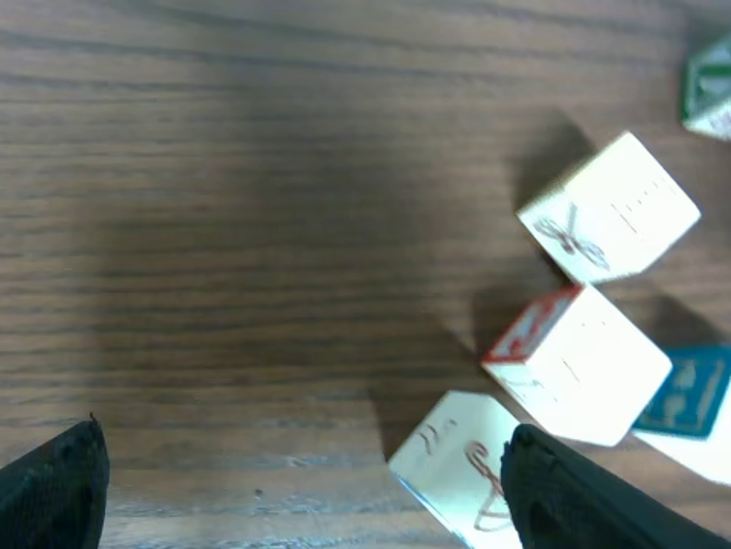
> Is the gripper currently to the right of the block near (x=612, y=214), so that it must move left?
No.
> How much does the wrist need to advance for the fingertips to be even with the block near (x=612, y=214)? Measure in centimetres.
6.3
